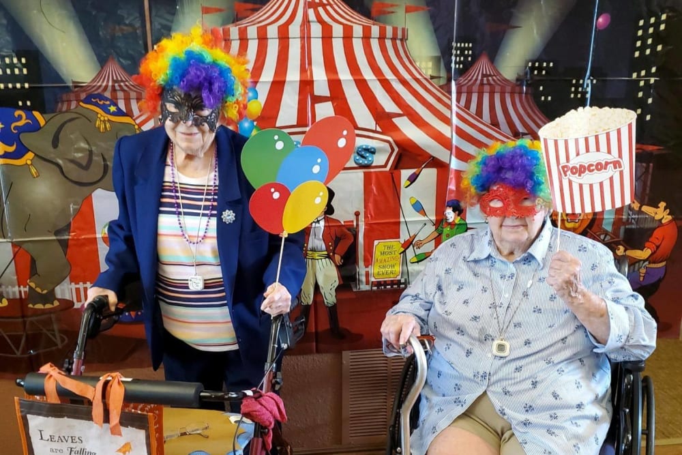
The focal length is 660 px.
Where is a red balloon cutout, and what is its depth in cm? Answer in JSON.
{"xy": [333, 142], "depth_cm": 178.5}
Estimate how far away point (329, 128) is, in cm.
177.4
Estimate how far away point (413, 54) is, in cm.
232.2
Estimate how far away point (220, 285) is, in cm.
185.2
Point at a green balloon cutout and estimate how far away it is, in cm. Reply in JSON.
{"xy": [265, 155], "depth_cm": 173.7}
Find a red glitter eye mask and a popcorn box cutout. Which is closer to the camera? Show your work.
Red glitter eye mask: at (508, 202), depth ≈ 187.4 cm
Popcorn box cutout: at (590, 159), depth ≈ 165.6 cm
Comparison: 165.6 < 187.4
Closer to the camera: popcorn box cutout
